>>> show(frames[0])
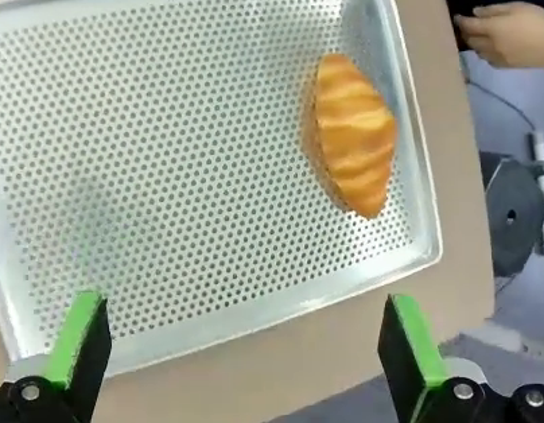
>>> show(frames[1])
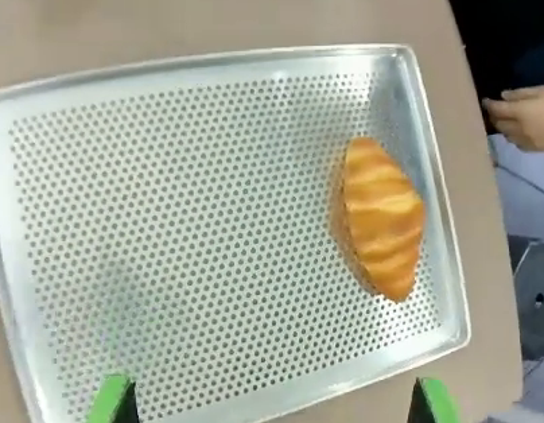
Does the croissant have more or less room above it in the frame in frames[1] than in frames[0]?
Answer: More
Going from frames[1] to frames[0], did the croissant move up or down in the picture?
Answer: Up
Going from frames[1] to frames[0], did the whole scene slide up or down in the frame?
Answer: Up
